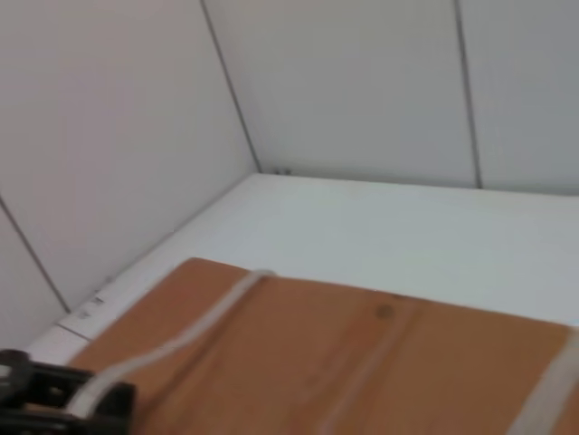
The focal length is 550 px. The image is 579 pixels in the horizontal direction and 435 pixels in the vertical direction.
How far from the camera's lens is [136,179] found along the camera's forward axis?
0.88 m

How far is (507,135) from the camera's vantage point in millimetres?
652

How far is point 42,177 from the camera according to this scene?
2.534ft

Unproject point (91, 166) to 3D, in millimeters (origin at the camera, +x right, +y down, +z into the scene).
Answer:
(-303, -78, 821)

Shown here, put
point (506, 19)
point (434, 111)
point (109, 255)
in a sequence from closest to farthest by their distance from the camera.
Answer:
point (506, 19) → point (434, 111) → point (109, 255)

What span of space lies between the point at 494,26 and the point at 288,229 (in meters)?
0.38

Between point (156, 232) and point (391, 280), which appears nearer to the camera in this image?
point (391, 280)

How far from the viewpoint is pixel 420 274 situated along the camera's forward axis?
0.61m

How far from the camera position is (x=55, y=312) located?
81.3cm

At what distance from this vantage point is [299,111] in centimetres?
87.7

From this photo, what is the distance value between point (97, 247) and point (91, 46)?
296mm

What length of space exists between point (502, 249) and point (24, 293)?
63.4 centimetres

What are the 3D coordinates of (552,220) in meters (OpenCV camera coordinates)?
(0.285, 0.002, 0.615)

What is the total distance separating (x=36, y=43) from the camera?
73.7 centimetres

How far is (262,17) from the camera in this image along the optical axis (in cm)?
82.4

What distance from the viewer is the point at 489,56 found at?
2.017 ft

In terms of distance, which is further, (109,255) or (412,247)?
(109,255)

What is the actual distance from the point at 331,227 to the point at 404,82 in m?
0.21

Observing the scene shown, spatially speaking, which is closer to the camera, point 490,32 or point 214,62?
point 490,32

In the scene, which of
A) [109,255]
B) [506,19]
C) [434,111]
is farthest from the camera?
[109,255]

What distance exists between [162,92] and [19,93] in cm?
21.6

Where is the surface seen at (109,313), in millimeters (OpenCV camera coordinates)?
(-257, 130, 763)

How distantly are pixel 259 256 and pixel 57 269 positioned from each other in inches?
11.91
